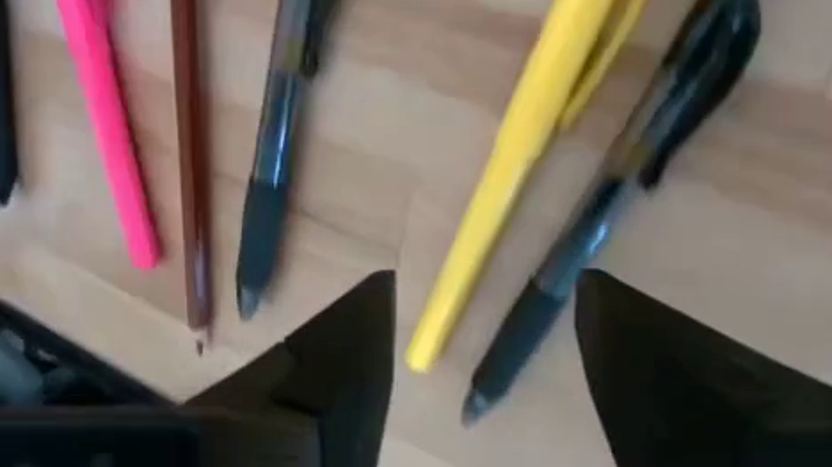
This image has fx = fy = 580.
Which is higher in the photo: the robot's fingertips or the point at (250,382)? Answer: the robot's fingertips
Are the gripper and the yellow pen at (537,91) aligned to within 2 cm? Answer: no
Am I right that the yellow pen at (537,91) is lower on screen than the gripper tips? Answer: no
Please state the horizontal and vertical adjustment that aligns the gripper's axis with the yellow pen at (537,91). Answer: 1.3 cm right, then 3.2 cm up
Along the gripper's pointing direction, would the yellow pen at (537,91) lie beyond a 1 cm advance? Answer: yes
